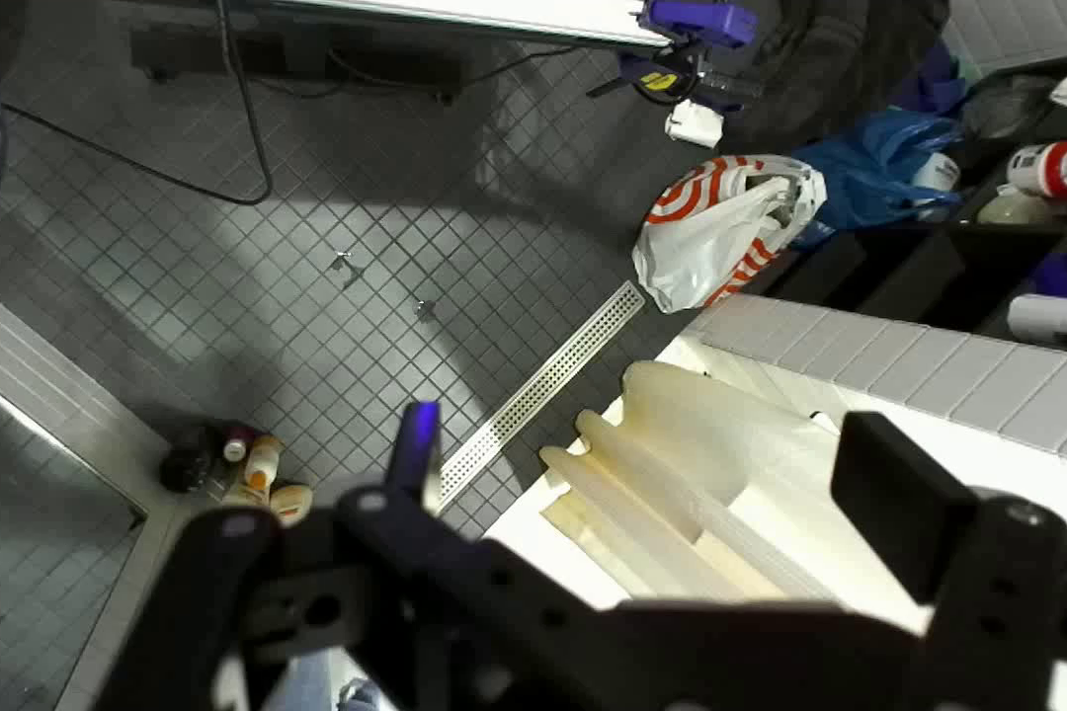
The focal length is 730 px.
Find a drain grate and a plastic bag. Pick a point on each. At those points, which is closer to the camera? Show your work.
Drain grate: pixel (601, 327), depth ≈ 159.2 cm
Plastic bag: pixel (728, 215), depth ≈ 138.6 cm
Compare the depths: 138.6 < 159.2
Closer: plastic bag
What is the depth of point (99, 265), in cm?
135.4
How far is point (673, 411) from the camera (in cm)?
140.3
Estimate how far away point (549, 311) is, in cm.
157.0
